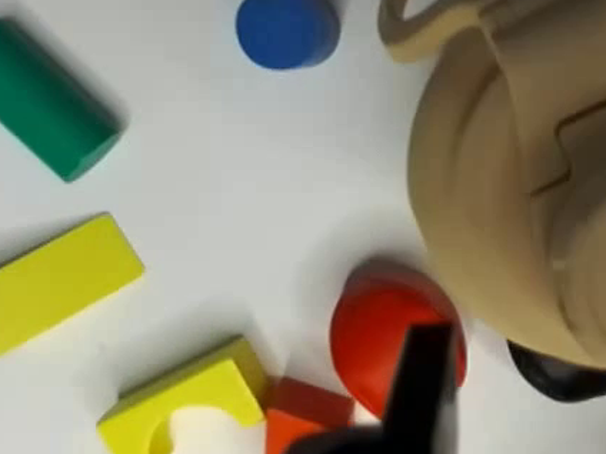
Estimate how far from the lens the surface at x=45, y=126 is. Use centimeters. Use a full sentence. The estimated depth of the surface at x=45, y=126 from the camera is 43 centimeters.
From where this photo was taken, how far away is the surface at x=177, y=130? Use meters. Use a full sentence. Looking through the camera, the surface at x=177, y=130 is about 0.45 meters away.
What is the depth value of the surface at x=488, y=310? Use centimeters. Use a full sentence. The surface at x=488, y=310 sits 22 centimeters from the camera.
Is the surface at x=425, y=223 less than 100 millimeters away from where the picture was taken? no
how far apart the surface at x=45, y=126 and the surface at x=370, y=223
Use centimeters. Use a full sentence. The Euclidean distance from the surface at x=45, y=126 to the surface at x=370, y=223 measures 13 centimeters.
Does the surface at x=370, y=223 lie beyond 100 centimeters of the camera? no
